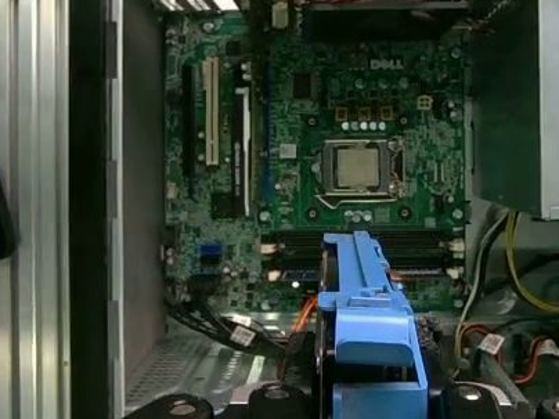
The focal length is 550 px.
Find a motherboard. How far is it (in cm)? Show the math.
Pixel: (318, 114)
Edge pixels: (165, 144), (465, 144)
Apparent size = 465 − 165 = 300 px
Actual size ≈ 24.5 cm
Depth = focal length × actual size ÷ apparent size = 550 × 24.5 ÷ 300 = 44.9 cm
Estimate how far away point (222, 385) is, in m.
0.350
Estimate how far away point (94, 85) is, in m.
0.291
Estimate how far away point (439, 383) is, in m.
0.123
